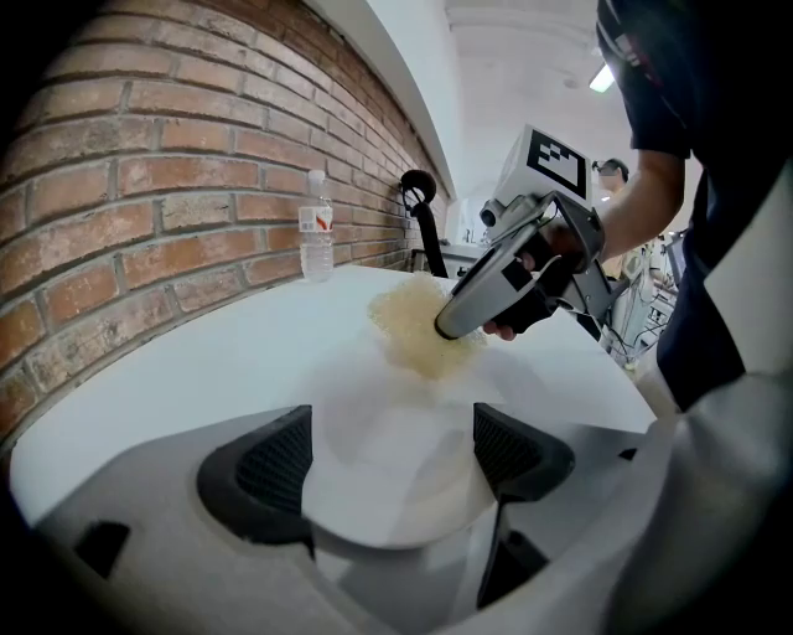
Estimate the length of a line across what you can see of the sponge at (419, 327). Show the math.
Physical size ≈ 8.2 cm
Endpoints: (389, 292), (456, 369)
Size in the image = √((456 − 389)² + (369 − 292)²) = 102 px
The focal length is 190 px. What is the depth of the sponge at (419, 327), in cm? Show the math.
Distance = focal length × physical size ÷ size in the image = 190 × 8.2 ÷ 102 = 15.3 cm
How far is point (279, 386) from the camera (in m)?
0.134
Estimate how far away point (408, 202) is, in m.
0.871
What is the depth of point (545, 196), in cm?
10.2
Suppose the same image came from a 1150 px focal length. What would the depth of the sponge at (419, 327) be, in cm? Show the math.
Distance = focal length × physical size ÷ size in the image = 1150 × 8.2 ÷ 102 = 92.5 cm
